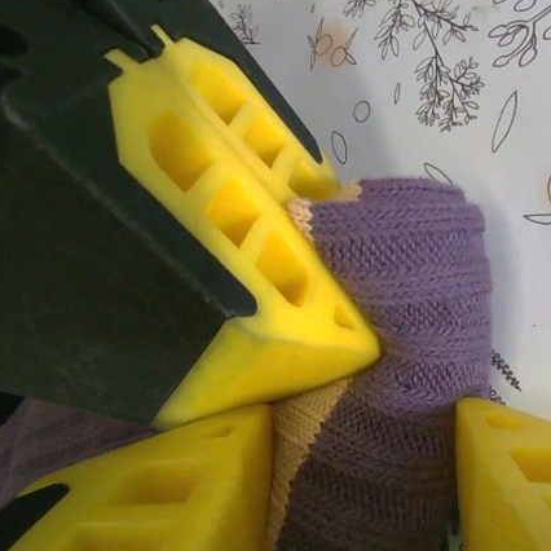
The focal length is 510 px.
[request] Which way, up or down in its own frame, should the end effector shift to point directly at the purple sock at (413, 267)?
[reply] The gripper should go up.
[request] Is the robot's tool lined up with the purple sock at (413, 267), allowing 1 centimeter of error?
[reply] Nope.
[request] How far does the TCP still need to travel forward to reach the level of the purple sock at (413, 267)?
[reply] About 0.6 centimeters along the axis.
